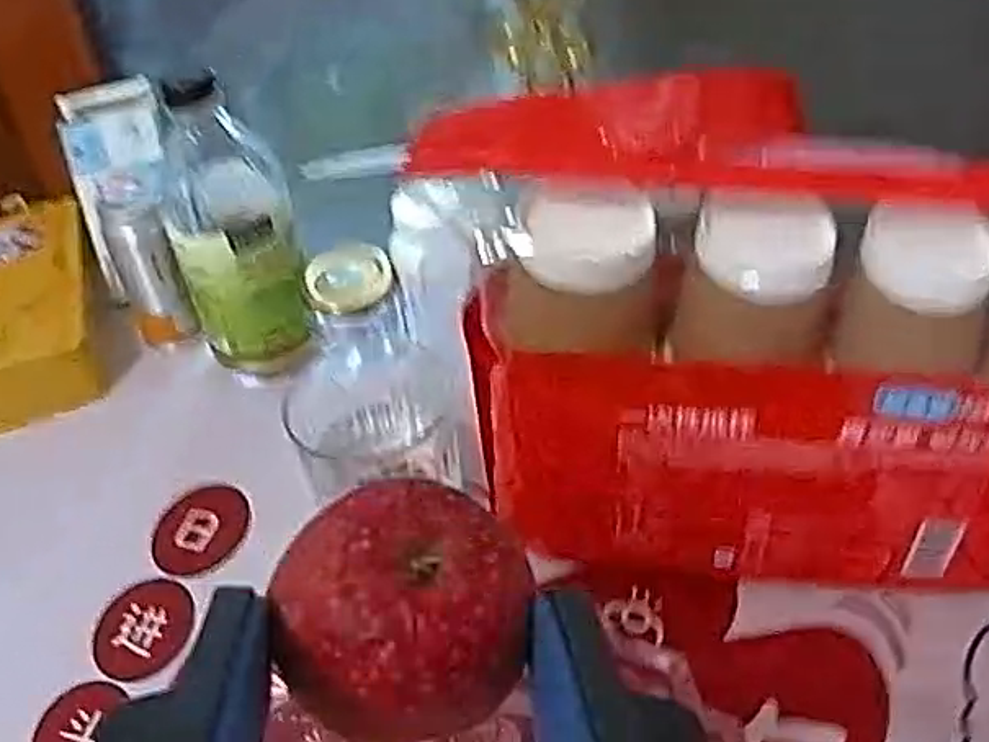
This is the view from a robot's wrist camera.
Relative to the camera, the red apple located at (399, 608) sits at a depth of 0.11 metres.
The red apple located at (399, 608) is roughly 0.03 metres across.
